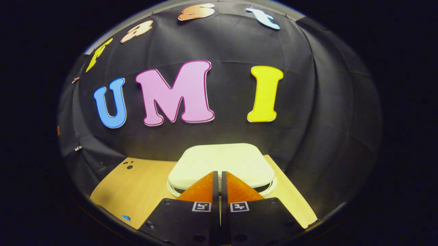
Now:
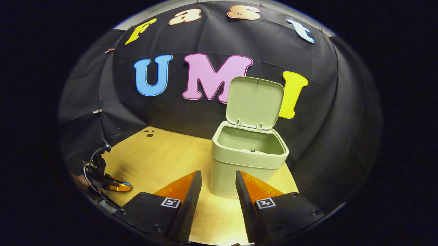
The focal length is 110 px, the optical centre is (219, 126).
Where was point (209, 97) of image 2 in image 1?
[172, 119]
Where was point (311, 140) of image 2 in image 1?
[302, 136]
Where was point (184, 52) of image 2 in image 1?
[135, 72]
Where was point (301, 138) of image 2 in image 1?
[290, 138]
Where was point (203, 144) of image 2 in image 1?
hidden
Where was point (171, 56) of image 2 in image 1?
[123, 80]
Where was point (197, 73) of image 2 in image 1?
[151, 94]
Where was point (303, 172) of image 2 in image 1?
[302, 170]
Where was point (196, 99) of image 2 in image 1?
[159, 124]
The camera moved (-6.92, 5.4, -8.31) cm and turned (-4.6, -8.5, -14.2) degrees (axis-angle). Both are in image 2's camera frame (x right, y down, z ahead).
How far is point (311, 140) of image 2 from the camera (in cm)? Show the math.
Same point in image 1: (302, 136)
Lens distortion: too large to triangulate
Depth by eye ~ 55.5 cm
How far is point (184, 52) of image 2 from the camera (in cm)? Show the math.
Same point in image 1: (135, 72)
Lens distortion: too large to triangulate
Depth by eye ~ 43.9 cm
